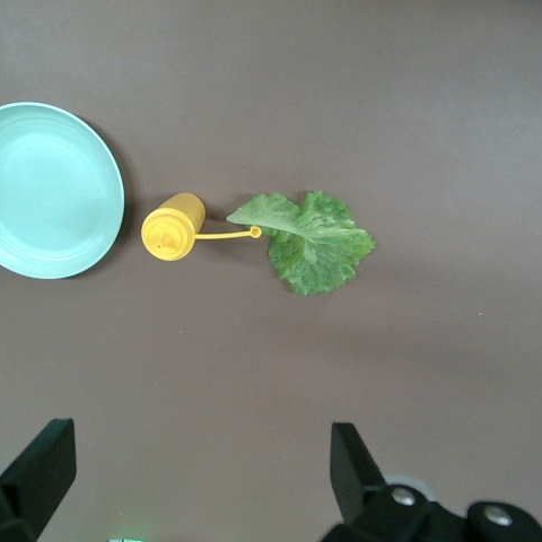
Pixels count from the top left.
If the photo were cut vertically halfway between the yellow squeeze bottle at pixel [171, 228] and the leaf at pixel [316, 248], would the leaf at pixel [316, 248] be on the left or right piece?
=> right
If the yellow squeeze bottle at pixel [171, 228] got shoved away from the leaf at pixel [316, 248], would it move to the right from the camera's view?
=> no
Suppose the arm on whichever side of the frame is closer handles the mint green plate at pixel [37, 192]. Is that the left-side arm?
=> yes
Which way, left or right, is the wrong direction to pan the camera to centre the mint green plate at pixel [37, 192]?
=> right
